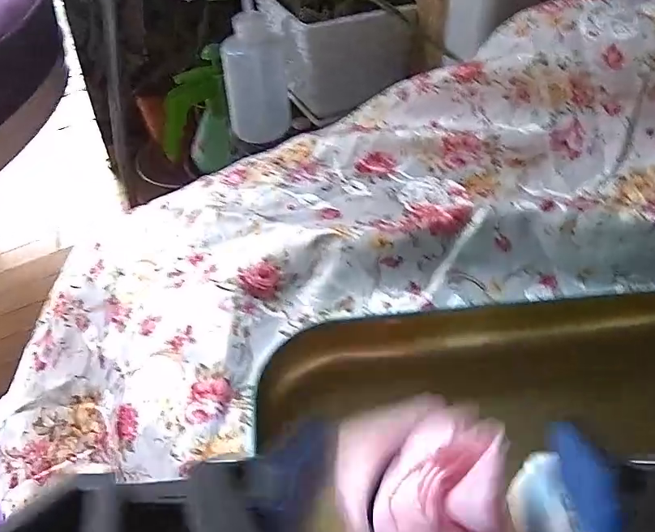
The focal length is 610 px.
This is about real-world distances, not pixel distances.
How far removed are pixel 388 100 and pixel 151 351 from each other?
25.0 cm

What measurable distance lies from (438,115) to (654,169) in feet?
0.504

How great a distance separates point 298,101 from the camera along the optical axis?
2.015 ft

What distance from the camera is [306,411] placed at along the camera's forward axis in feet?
0.904

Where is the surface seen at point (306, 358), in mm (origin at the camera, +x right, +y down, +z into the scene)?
(-10, 43, 280)

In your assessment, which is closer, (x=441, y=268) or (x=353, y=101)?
(x=441, y=268)

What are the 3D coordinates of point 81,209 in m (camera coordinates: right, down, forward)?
(-0.451, -0.103, 1.035)

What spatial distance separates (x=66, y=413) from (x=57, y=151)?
94.8 cm

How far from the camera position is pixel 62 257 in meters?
0.972

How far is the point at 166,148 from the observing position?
80.7 centimetres

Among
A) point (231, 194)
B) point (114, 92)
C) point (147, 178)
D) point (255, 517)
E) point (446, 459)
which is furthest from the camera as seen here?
point (147, 178)

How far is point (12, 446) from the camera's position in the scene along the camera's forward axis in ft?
1.071

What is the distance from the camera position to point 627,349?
0.277 meters

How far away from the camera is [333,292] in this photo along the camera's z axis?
1.064ft

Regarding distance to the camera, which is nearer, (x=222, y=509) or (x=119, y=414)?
(x=222, y=509)

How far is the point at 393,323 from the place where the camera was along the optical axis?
0.904 feet

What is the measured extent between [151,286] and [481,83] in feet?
0.805

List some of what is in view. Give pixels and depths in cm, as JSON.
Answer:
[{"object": "gold metal tray", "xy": [603, 345], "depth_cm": 28.0}, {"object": "flowered bed", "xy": [522, 182], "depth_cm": 35.9}]
